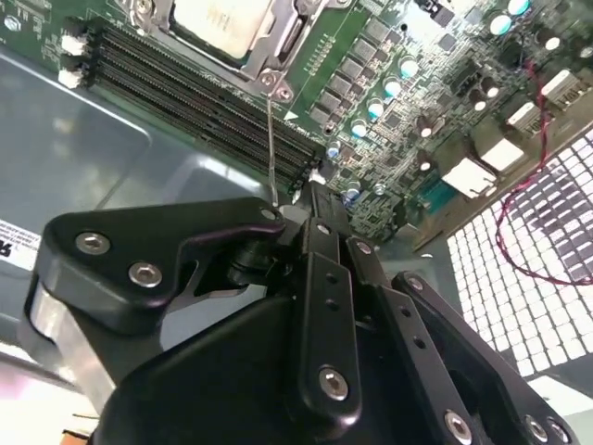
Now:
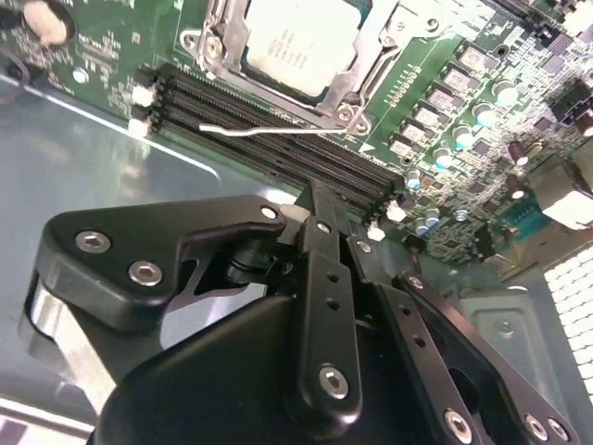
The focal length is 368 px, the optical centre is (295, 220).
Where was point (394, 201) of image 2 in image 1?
[315, 169]
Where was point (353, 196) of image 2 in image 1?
[280, 164]
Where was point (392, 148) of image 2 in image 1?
[313, 117]
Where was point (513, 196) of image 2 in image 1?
[422, 167]
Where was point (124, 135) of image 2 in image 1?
[56, 89]
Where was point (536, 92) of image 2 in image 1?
[436, 68]
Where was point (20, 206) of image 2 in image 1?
out of view
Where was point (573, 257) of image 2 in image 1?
[468, 222]
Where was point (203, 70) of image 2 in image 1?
[134, 27]
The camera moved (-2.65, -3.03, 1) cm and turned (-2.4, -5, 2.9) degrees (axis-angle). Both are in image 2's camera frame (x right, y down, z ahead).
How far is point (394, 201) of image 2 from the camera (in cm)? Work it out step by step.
Match in image 1: (315, 169)
Lens distortion: small
With the camera's turn undone = (315, 169) rotated by (2.4, 5, -2.9) degrees = (345, 151)
Shift in y = 151 - 201 = -50 px
Pixels from centre = 151 - 220 = -69 px
Depth = (focal length * move down - pixels from centre * move ahead) / shift = (368 * (-3.03) - (-69) * 1) / (-50) = (-1115.04 - (-69)) / (-50) = -1046.04 / (-50) = 20.9 cm
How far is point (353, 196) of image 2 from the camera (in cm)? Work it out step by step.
Match in image 1: (280, 164)
Lens distortion: small
With the camera's turn undone = (280, 164) rotated by (2.4, 5, -2.9) degrees = (309, 148)
Shift in y = 148 - 196 = -48 px
Pixels from centre = 148 - 220 = -72 px
Depth = (focal length * move down - pixels from centre * move ahead) / shift = (368 * (-3.03) - (-72) * 1) / (-48) = (-1115.04 - (-72)) / (-48) = -1043.04 / (-48) = 21.7 cm
